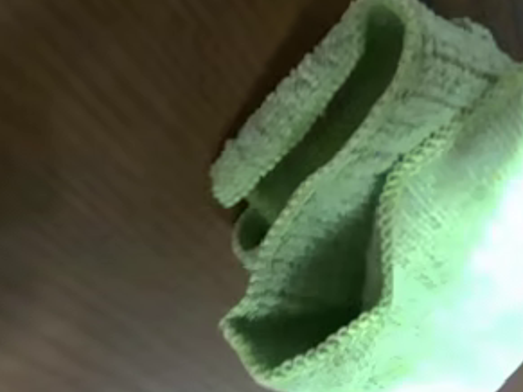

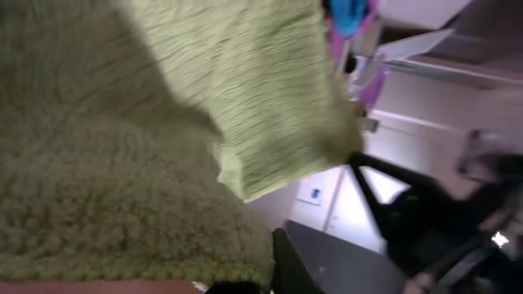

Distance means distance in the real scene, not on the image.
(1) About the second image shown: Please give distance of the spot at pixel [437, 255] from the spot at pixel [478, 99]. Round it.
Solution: 311 centimetres
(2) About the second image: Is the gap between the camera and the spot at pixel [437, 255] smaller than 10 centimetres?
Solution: no
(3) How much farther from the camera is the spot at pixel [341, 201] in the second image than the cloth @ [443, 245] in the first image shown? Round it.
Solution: 335 centimetres
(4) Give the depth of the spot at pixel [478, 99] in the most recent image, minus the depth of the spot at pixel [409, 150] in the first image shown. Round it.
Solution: 242 centimetres
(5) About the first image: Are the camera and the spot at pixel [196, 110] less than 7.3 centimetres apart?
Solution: no
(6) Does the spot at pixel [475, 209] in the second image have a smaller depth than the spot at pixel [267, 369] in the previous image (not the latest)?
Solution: no
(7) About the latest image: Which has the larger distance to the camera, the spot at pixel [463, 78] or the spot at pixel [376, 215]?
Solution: the spot at pixel [463, 78]
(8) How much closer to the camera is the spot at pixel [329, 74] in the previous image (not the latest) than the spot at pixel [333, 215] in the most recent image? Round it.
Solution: 334 centimetres
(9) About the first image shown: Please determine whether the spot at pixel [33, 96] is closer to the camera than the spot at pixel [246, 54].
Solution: yes
